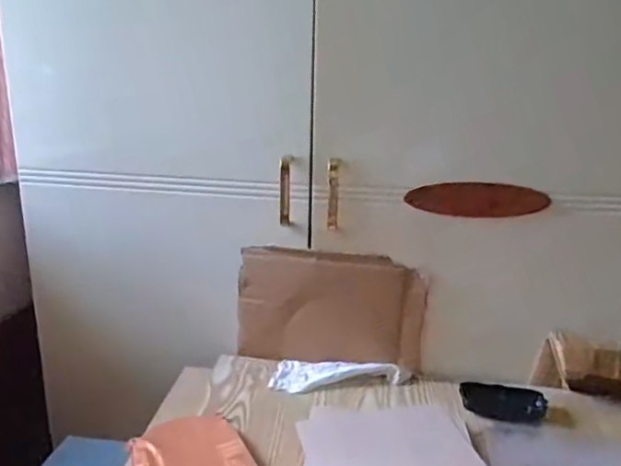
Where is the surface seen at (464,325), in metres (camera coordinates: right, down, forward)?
(0.235, 0.141, 0.855)

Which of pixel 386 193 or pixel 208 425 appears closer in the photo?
pixel 208 425

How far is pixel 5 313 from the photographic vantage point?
3.353ft

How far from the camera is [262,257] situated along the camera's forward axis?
83.1cm

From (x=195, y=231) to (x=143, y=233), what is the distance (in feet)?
0.30

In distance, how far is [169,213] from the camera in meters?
0.96

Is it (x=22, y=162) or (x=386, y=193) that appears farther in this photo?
(x=22, y=162)

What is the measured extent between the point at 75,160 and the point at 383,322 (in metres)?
0.56

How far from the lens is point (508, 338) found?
2.784ft

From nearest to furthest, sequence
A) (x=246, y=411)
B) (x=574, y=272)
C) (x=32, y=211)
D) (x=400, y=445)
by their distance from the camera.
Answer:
(x=400, y=445), (x=246, y=411), (x=574, y=272), (x=32, y=211)

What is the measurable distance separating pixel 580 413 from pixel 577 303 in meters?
0.16

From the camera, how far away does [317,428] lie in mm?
682

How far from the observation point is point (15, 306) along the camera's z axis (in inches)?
40.76

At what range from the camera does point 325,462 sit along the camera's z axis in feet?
2.08

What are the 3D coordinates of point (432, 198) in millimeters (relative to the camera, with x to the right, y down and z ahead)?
(173, -49, 797)

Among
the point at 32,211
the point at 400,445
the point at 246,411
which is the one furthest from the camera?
the point at 32,211

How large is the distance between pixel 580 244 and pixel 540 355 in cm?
17.6

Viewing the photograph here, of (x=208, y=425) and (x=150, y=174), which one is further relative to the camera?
(x=150, y=174)

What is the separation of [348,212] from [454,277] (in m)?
0.20

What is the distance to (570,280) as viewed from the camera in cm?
82.6

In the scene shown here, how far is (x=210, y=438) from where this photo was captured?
26.82 inches

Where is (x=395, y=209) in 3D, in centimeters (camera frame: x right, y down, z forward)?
(12.3, -3.4, 81.0)

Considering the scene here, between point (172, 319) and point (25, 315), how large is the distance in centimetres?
28.7
